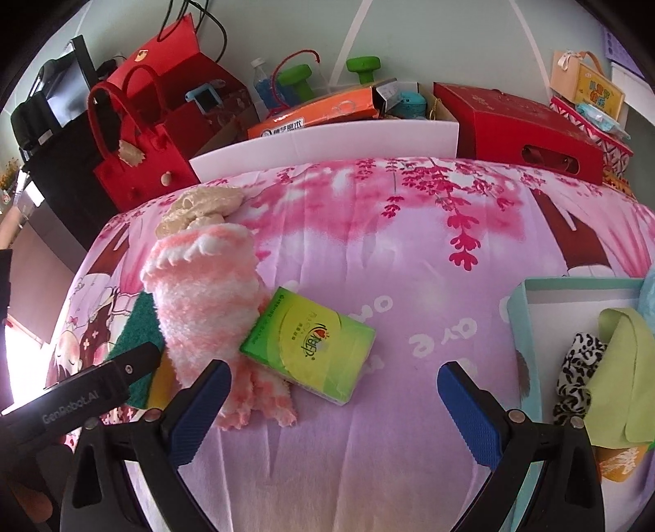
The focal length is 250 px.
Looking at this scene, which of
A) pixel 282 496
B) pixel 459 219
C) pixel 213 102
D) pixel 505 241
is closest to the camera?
pixel 282 496

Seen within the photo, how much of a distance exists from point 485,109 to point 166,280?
0.446 meters

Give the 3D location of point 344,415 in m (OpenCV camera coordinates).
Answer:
(0.007, 0.071, 0.130)

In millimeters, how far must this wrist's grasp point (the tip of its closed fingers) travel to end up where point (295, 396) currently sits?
37

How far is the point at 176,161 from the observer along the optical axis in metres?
0.319

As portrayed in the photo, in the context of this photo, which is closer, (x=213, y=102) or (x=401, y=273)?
(x=401, y=273)

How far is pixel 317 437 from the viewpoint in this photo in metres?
0.124

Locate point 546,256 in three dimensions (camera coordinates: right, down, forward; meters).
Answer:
(0.185, -0.028, 0.158)

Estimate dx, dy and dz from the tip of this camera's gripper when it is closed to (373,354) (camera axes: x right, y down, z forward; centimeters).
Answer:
(2.4, 0.3, 1.9)

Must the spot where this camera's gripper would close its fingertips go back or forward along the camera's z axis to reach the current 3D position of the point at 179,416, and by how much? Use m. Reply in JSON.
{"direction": "back", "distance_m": 0.066}

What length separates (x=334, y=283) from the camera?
0.595ft

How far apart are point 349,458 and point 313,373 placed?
54 mm

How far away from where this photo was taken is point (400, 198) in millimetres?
220

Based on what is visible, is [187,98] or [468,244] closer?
[468,244]

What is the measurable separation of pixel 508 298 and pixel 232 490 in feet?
0.730

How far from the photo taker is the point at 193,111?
31.0 cm

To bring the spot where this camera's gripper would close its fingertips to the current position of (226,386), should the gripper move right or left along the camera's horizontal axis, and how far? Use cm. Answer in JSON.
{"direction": "left", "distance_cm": 4.8}

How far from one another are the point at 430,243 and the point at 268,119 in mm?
343

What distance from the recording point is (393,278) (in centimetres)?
17.5

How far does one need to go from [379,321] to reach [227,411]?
10.8 centimetres

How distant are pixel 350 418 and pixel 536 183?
32.0 centimetres

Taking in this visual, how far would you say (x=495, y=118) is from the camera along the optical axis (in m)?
0.252

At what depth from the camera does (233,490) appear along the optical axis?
0.108 metres

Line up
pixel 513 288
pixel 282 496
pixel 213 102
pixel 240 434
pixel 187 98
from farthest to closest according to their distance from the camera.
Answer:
1. pixel 213 102
2. pixel 187 98
3. pixel 513 288
4. pixel 240 434
5. pixel 282 496

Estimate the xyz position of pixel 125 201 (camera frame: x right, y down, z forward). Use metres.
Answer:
(-0.466, -0.197, 0.396)

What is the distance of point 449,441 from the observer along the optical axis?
10.9 centimetres

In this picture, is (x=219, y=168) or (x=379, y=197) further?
(x=219, y=168)
